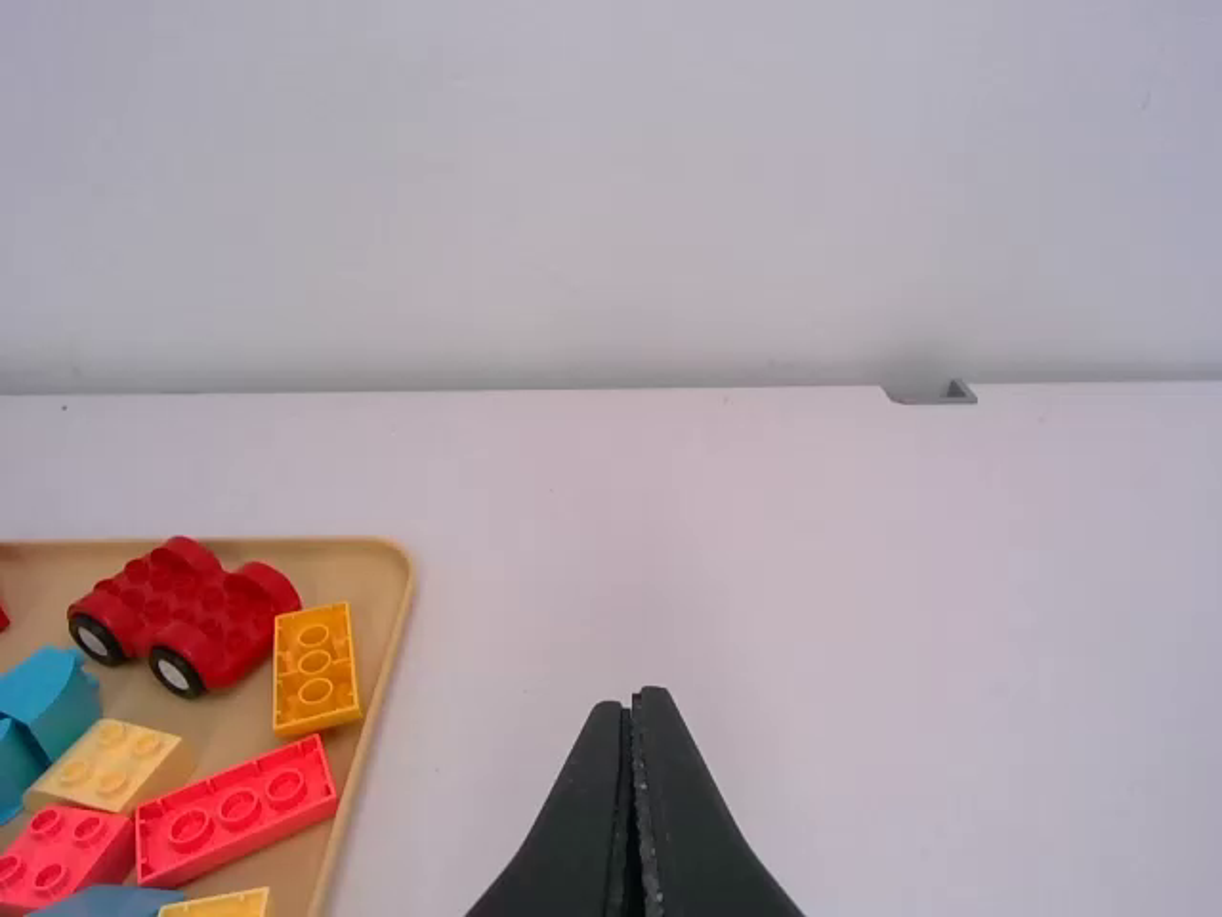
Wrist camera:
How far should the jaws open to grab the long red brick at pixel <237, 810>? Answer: 1.3 inches
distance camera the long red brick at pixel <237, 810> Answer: 10.5 inches
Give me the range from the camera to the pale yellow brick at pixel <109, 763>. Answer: 10.8 inches
